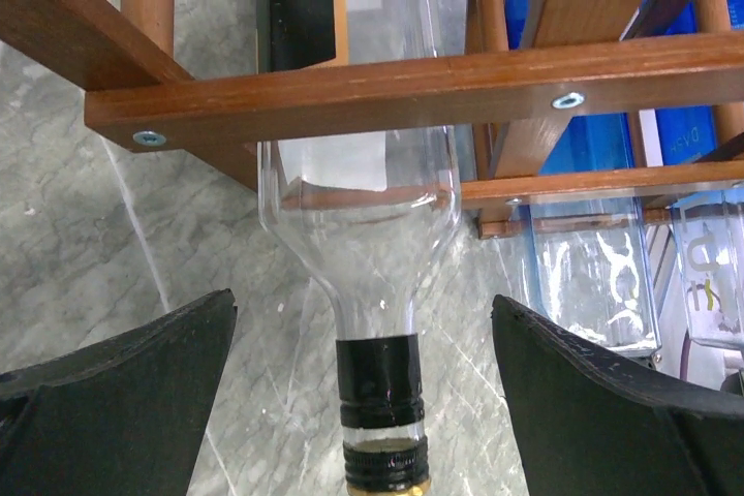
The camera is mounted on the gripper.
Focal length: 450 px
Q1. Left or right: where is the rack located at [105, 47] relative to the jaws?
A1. left

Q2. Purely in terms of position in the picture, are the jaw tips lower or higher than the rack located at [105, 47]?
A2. lower

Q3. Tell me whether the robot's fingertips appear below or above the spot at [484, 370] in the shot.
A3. above

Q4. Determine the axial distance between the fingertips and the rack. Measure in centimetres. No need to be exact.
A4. roughly 1 centimeter

